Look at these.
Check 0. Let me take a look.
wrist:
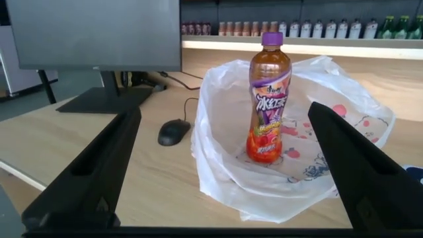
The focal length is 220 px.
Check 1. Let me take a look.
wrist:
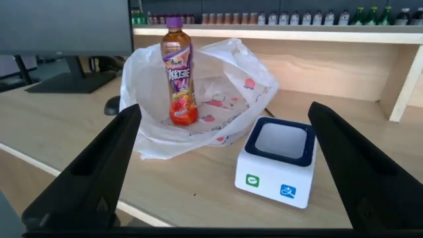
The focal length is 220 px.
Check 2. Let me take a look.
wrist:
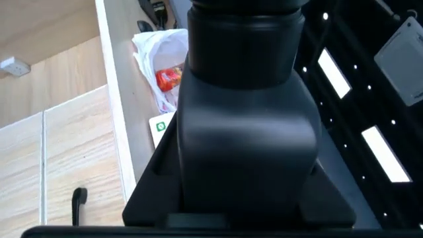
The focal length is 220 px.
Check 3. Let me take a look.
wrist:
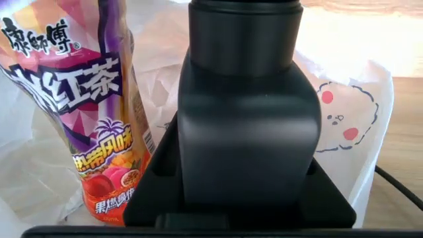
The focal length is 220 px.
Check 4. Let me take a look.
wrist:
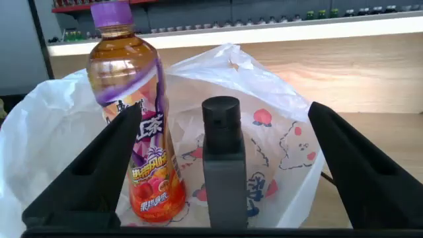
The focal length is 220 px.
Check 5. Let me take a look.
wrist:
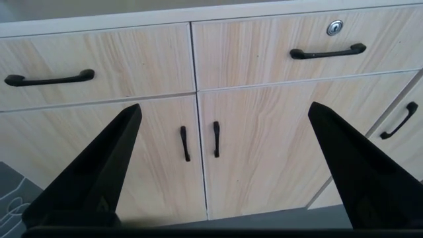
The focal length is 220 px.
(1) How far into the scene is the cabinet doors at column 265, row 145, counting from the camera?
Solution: 58.1 centimeters
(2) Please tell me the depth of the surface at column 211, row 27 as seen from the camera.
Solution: 31.1 centimeters
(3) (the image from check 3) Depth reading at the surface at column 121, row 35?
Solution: 10.9 centimeters
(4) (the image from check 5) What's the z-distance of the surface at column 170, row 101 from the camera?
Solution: 40.7 centimeters
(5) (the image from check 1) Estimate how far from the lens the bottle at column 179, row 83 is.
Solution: 44.7 centimeters
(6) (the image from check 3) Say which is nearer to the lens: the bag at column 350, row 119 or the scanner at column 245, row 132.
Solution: the scanner
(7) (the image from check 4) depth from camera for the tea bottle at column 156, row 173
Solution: 22.2 centimeters
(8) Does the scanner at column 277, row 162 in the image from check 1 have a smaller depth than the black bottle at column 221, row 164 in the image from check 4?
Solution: no
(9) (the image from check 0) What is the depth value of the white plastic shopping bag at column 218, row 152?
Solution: 32.4 centimeters
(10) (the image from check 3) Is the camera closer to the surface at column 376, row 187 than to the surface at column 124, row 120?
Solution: no
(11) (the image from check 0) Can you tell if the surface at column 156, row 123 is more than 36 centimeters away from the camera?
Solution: yes
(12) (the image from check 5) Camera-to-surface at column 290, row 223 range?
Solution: 99.9 centimeters
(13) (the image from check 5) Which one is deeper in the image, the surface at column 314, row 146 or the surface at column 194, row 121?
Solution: the surface at column 314, row 146
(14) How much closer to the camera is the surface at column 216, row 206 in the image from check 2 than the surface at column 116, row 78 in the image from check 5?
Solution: 28.2 centimeters
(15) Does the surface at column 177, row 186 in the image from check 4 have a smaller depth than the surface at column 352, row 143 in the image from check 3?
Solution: no
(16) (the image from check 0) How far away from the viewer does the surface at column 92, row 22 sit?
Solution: 59.8 centimeters
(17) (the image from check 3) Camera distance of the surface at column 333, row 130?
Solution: 16.9 centimeters
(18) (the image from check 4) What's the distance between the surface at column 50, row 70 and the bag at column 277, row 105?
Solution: 42.0 centimeters
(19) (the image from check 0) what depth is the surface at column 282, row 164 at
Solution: 39.6 centimeters
